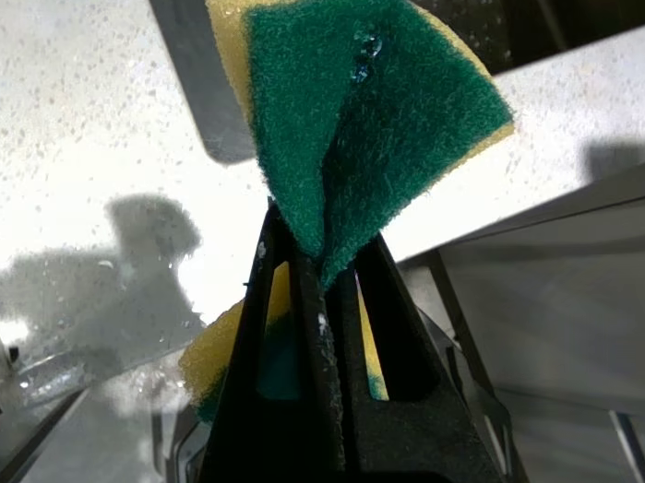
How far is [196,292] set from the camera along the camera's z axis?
0.367 metres

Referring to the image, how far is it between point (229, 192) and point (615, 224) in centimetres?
61.1

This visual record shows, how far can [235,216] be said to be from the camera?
1.242 feet

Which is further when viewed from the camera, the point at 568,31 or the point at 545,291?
the point at 545,291

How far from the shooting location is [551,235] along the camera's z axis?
3.027 ft

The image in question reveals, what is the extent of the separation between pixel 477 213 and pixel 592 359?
0.616 metres

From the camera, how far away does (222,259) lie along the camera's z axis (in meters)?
0.374

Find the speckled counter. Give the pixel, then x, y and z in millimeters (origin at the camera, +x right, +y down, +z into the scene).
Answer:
[42,131], at (-171, -67, 352)

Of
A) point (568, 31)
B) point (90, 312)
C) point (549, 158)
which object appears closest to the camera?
point (90, 312)

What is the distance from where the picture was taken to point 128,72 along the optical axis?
0.372 metres

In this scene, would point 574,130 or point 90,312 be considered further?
point 574,130

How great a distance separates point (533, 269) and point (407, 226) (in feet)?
2.110

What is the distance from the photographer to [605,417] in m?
0.940

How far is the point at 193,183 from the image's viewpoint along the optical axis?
1.225 ft

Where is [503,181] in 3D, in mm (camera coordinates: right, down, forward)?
(123, -42, 429)

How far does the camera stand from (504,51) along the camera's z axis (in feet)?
2.237

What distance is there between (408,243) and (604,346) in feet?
2.027

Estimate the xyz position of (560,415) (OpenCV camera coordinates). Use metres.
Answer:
(0.393, 0.291, 1.041)

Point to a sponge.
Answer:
(360, 109)
